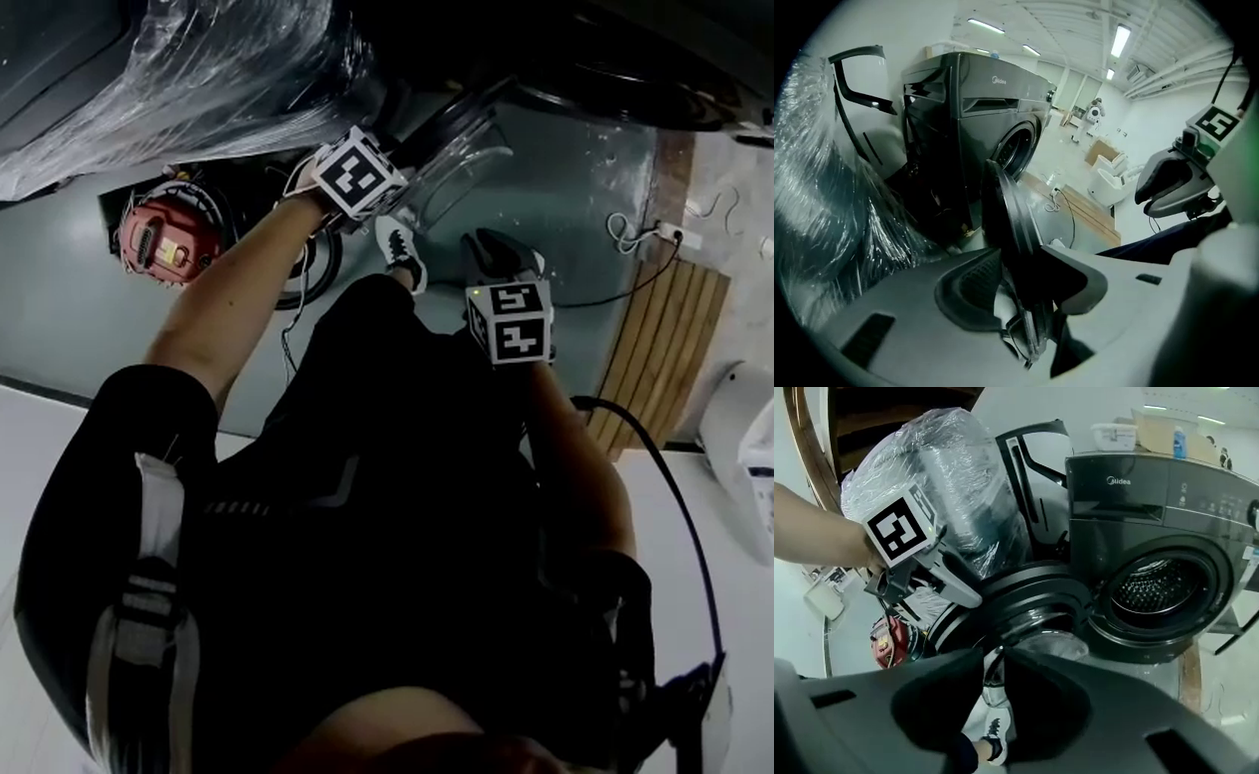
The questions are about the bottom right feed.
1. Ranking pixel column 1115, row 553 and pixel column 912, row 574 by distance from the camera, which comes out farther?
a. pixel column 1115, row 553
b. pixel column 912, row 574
a. pixel column 1115, row 553
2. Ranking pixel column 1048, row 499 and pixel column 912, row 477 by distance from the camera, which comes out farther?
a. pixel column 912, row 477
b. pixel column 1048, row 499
b. pixel column 1048, row 499
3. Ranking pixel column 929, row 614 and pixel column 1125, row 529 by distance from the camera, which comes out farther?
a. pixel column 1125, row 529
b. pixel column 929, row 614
b. pixel column 929, row 614
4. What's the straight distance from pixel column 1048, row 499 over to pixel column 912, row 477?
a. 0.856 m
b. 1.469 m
a. 0.856 m
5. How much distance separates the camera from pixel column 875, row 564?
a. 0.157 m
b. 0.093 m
a. 0.157 m
